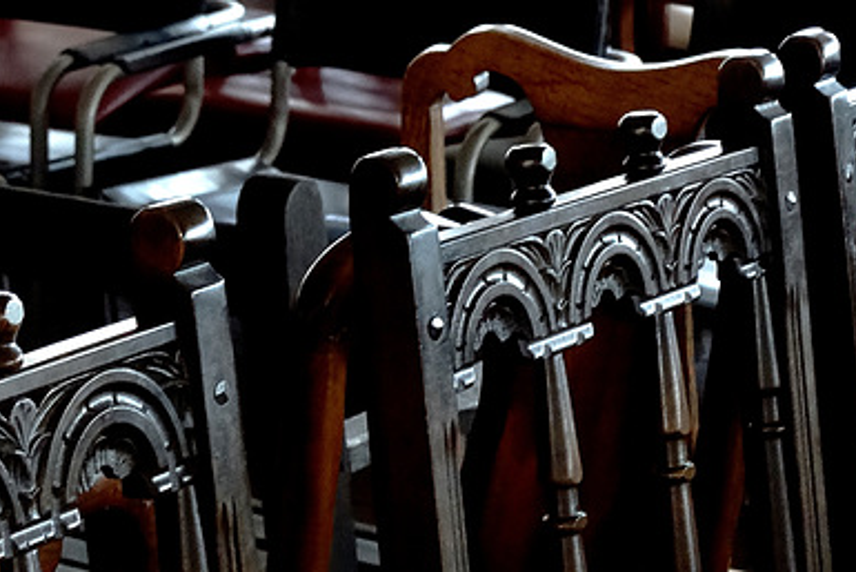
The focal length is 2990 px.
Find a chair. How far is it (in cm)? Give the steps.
Location: (556, 99)
Opposite edges: (405, 99), (717, 99)
Span in the image = 717 - 405 = 312 px
Actual span ≈ 40.0 cm
Depth = focal length * actual span / span in the image = 2990 * 40.0 / 312 = 383.3 cm
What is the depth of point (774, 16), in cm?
544.3
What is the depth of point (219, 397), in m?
2.952
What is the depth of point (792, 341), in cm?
340.9
